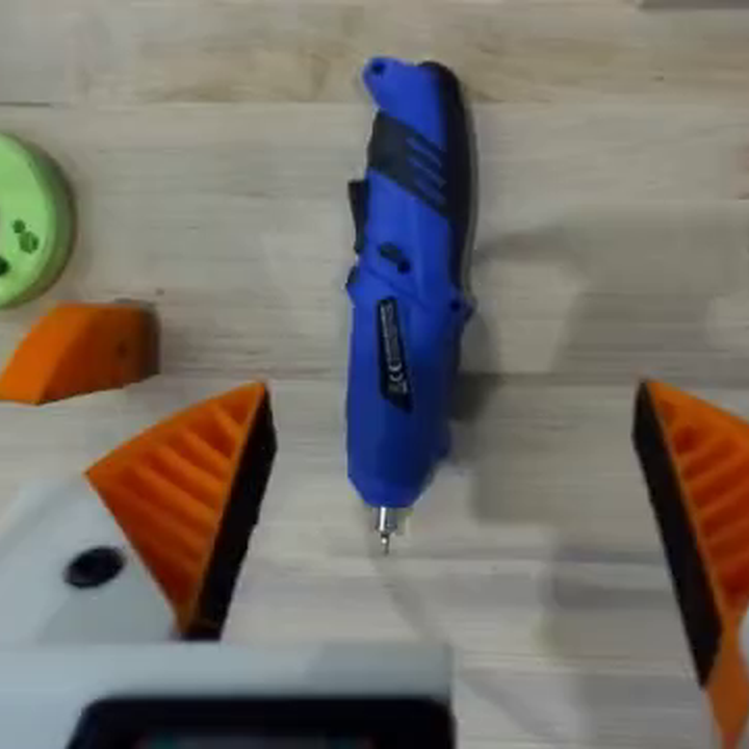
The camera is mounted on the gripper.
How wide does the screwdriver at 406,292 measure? 5.5 cm
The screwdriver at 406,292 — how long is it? 19.9 cm
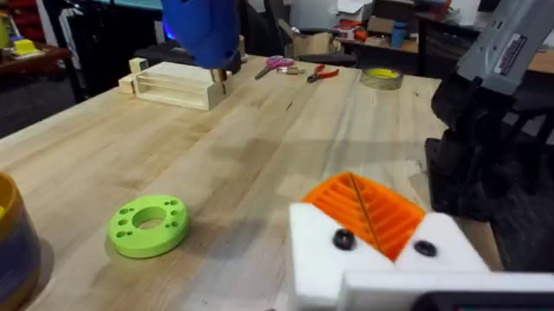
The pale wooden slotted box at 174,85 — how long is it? 19.9 cm
